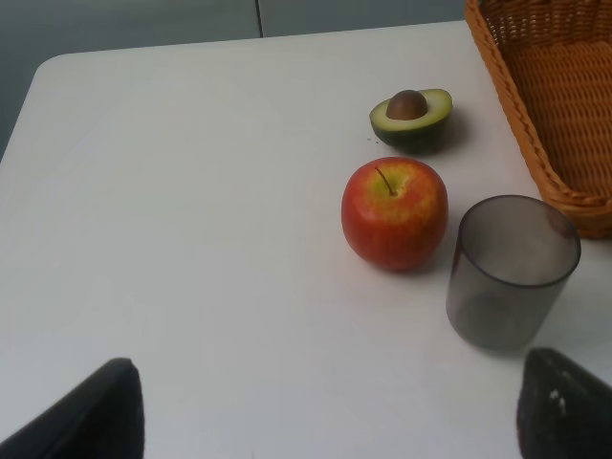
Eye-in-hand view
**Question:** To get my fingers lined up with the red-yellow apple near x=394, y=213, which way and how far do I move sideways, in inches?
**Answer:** It's 2.2 in to the right.

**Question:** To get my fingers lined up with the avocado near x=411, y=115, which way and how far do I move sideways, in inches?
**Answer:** It's 3.3 in to the right.

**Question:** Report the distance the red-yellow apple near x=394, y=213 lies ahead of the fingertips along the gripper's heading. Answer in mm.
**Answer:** 270 mm or so.

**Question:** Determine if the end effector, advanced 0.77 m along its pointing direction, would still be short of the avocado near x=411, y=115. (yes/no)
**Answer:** no

